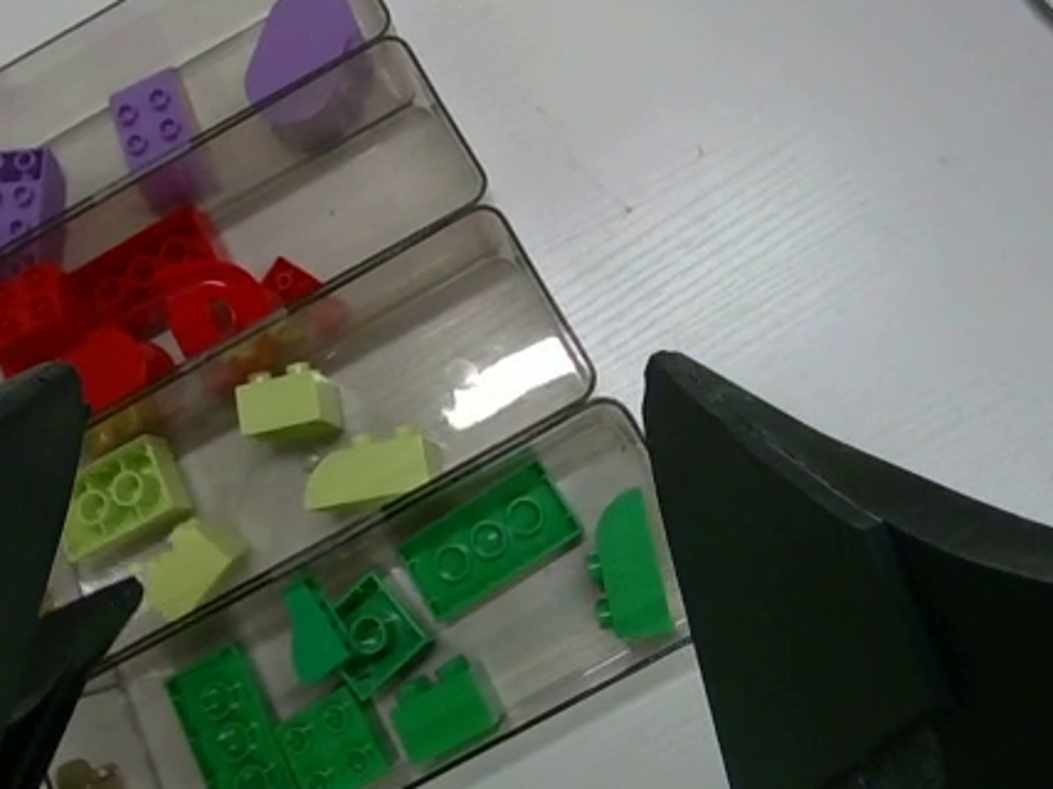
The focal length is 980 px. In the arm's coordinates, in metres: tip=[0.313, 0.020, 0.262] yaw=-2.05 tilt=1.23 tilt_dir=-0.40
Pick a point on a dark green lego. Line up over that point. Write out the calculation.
Dark green lego: pixel (519, 523)
Spot straight below the gripper: (526, 508)
Offset right in the image: about -0.003 m
Offset up in the image: about -0.005 m
Image right, in the arm's axes = (cos(yaw), sin(yaw)) = (cos(-2.05), sin(-2.05)) = (-0.461, -0.887)
Image up, in the arm's axes = (-sin(yaw), cos(yaw)) = (0.887, -0.461)
Move = offset right * image right + offset up * image up = -0.003 * (-0.461, -0.887) + (-0.005) * (0.887, -0.461) = (-0.003, 0.005) m
New position = tip + move = (0.313, 0.020) + (-0.003, 0.005) = (0.310, 0.025) m
Length of the move = sqrt((-0.003)^2 + 0.005^2) = 0.006 m
Lined up already (within 0.02 m)? 0.006 < 0.02, so yes
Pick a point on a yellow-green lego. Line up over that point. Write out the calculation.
Yellow-green lego: pixel (129, 494)
Spot straight below the gripper: (526, 508)
Offset right in the image: about -0.155 m
Offset up in the image: about 0.011 m
Image right, in the arm's axes = (cos(yaw), sin(yaw)) = (cos(-2.05), sin(-2.05)) = (-0.461, -0.887)
Image up, in the arm's axes = (-sin(yaw), cos(yaw)) = (0.887, -0.461)
Move = offset right * image right + offset up * image up = -0.155 * (-0.461, -0.887) + 0.011 * (0.887, -0.461) = (0.081, 0.132) m
New position = tip + move = (0.313, 0.020) + (0.081, 0.132) = (0.394, 0.152) m
Length of the move = sqrt(0.081^2 + 0.132^2) = 0.155 m
Lined up already (within 0.02 m)? 0.155 >= 0.02, so no
